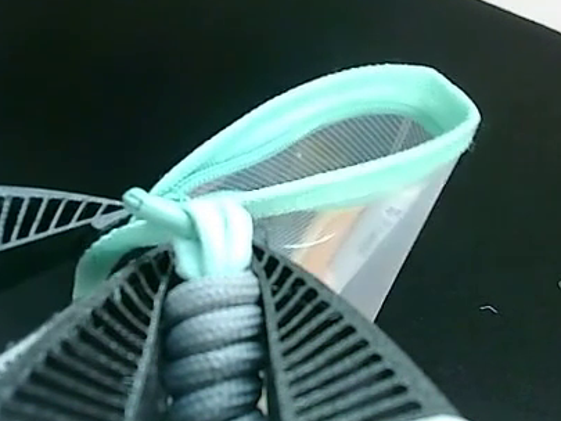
Prompt: Tell me how far into the scene the spot at pixel <38, 83> sits, measured from the camera.
Response: It's roughly 17.8 in from the lens.

Prompt: is the spot at pixel <276, 391> behind the spot at pixel <557, 324> depth-wise
Response: Nope

Prompt: Camera-to-spot at pixel <304, 0> range?
Response: 19.2 in or so.

Prompt: Need the farther of the spot at pixel <402, 24> and the spot at pixel <556, 403> from the camera.
Response: I think the spot at pixel <402, 24>.

